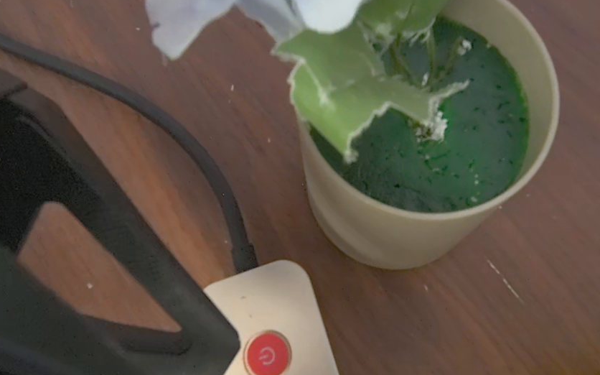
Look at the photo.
Camera-to-pixel (418, 230) range (centimeters)? Use a full sentence.
The range from the camera to pixel (418, 230) is 15.8 centimetres.

What depth would a depth sensor at the camera report for pixel (331, 248) (centimeters)? Use a full sentence.
Relative to the camera, pixel (331, 248) sits at a depth of 22.2 centimetres.

Give the pixel coordinates of the round red button.
(266, 356)

